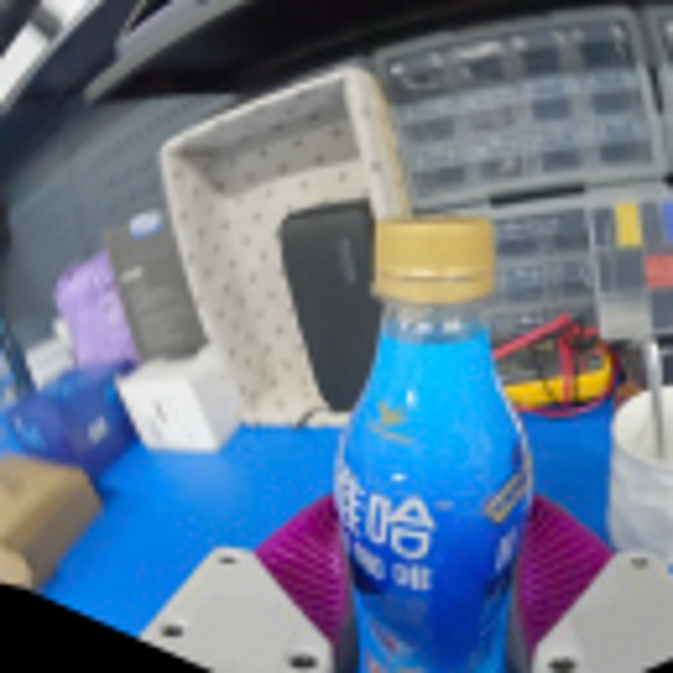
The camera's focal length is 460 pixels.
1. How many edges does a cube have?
A cube has twelve edges.
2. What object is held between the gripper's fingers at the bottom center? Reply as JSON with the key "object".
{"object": "blue drink bottle"}
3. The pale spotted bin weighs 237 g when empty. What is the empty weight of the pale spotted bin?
237 g
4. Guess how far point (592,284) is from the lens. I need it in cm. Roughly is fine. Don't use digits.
forty-two centimetres
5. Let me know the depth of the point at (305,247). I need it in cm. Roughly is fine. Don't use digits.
forty-three centimetres
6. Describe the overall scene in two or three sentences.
A gripper with ridged purple fingers holds a bottle of blue drink with a gold cap above a blue work surface. Behind it are a pale spotted fabric bin with a black object inside and clear organizer cases. Several boxes sit on the left, and a white cup stands on the right.
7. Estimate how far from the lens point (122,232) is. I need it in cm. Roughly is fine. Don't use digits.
fifty-six centimetres
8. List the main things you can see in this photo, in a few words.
Drink bottle, fabric bin, organizer cases, boxes, white cup
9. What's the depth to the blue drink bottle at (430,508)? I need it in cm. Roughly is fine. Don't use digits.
nine centimetres
